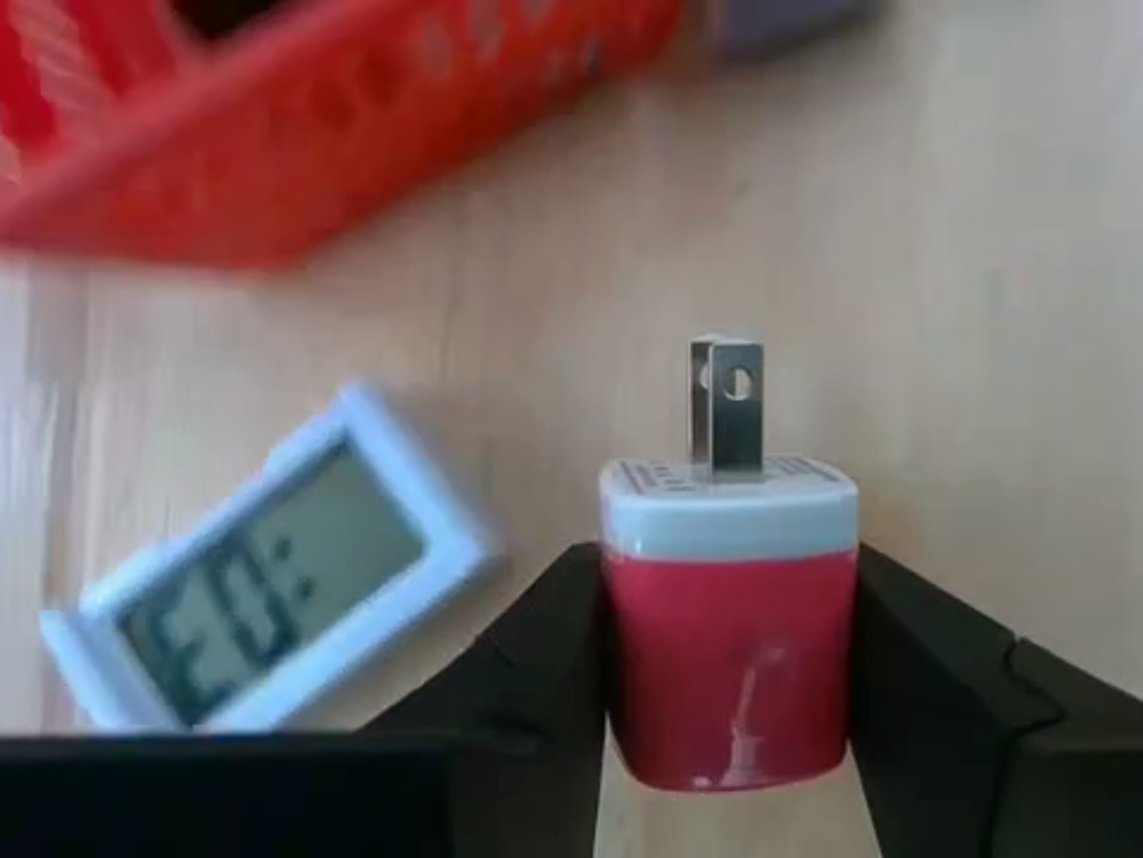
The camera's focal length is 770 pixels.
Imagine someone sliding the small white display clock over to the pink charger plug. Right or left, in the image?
right

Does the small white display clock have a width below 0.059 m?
yep

